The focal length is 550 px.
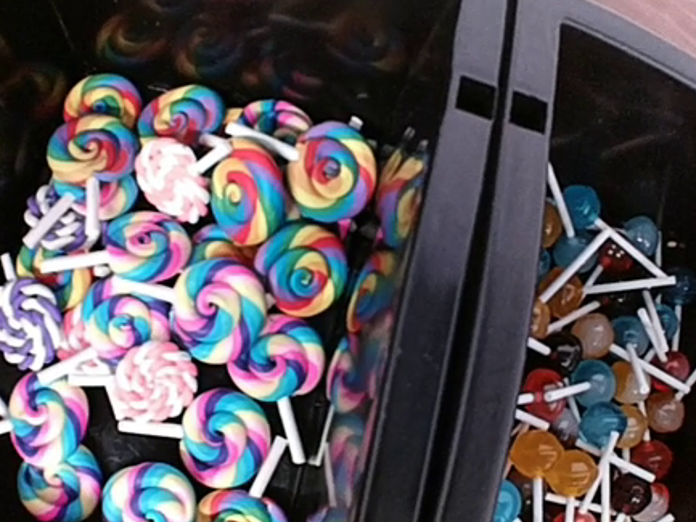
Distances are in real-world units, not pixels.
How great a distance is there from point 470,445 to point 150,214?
0.108 meters

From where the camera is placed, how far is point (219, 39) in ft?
0.450

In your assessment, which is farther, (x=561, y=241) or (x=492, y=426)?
(x=561, y=241)

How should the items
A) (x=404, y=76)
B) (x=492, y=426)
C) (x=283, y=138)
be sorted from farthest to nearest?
(x=283, y=138) → (x=404, y=76) → (x=492, y=426)

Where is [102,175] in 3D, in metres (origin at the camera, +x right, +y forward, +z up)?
(-0.070, 0.144, 0.025)

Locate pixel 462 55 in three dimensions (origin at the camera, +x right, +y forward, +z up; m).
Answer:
(0.021, 0.097, 0.039)

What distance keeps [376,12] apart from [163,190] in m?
0.074

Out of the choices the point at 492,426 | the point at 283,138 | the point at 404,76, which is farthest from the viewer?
the point at 283,138

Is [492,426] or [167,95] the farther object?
[167,95]

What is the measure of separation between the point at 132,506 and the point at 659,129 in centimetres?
17.2

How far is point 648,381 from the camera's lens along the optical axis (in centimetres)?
16.3

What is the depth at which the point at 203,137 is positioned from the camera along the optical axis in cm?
15.1

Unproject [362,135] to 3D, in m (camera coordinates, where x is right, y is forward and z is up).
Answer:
(0.004, 0.164, 0.038)

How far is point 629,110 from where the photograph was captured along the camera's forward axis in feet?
0.397

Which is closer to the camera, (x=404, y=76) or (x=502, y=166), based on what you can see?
(x=502, y=166)

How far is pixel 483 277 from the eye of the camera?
3.35 inches

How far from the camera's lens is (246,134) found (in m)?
0.152

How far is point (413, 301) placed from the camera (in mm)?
83

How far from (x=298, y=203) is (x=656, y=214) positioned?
11.7 cm

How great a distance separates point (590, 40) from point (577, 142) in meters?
0.038

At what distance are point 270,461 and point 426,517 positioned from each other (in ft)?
0.244

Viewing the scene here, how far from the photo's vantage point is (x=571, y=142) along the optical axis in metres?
0.139

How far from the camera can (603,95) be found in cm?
11.9
